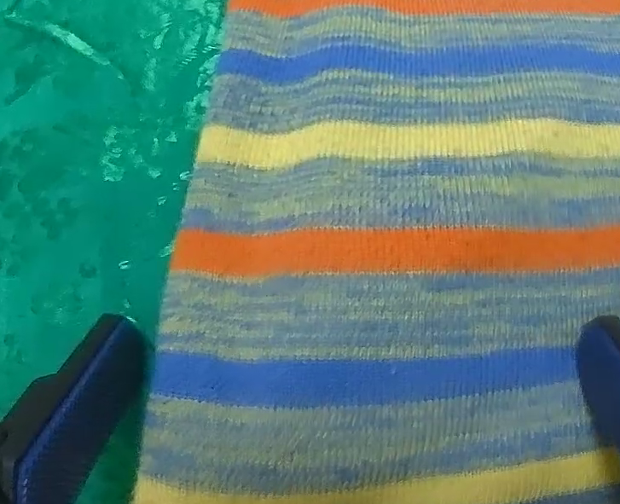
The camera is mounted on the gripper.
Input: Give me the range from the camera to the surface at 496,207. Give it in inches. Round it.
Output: 5
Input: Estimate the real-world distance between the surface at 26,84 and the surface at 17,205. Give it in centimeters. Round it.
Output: 6
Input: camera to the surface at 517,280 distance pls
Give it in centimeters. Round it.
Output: 11
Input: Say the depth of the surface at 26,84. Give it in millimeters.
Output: 167
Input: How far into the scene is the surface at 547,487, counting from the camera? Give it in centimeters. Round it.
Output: 9
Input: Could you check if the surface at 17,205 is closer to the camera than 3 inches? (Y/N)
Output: N
